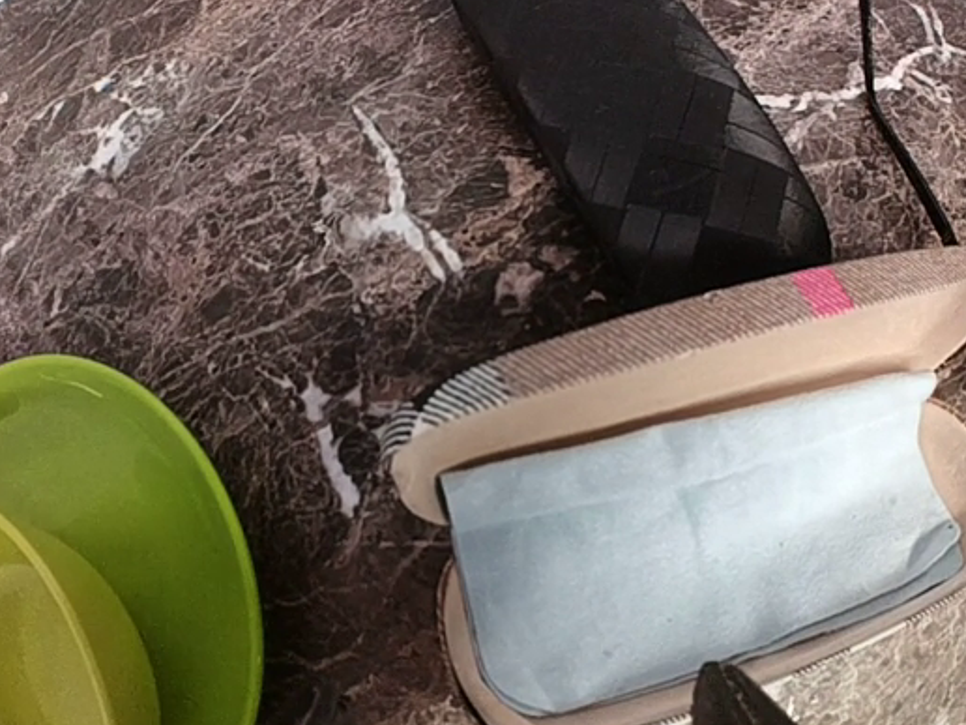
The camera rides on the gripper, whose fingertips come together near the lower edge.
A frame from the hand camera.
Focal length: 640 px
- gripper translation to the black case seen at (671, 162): Right 0.037 m, up 0.071 m, forward 0.099 m
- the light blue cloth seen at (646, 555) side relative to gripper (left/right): Right
